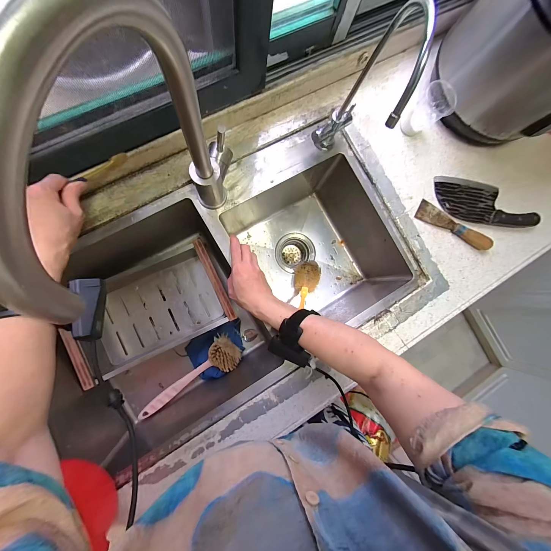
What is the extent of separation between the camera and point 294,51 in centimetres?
41.2

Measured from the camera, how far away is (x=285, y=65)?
0.425 metres

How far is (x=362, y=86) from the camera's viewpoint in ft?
1.737

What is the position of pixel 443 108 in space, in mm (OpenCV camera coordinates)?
(334, -332, 476)

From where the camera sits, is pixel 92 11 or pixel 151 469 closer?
pixel 92 11

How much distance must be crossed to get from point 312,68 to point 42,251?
0.504m

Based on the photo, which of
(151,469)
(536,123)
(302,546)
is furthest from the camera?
(536,123)

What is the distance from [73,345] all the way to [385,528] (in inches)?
23.28

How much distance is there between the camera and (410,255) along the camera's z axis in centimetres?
51.2

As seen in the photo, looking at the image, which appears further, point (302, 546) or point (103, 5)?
point (302, 546)

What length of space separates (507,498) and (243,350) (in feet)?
1.700

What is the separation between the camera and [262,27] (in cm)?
31.2

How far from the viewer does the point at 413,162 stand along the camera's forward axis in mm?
524

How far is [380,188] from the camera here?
19.83 inches

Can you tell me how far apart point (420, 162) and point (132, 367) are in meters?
0.811

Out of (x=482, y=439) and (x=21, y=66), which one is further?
(x=482, y=439)

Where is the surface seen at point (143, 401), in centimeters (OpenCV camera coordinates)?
(-31.8, 30.2, 57.4)

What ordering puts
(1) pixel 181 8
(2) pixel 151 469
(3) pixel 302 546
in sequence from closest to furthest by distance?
(3) pixel 302 546 → (1) pixel 181 8 → (2) pixel 151 469

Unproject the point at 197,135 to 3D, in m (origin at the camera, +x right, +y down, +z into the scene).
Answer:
(-0.086, -0.154, 0.264)

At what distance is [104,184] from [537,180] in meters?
0.890

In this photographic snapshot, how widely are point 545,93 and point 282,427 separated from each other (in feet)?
2.497

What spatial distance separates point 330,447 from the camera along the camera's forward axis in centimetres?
28.2

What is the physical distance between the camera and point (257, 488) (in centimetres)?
22.7
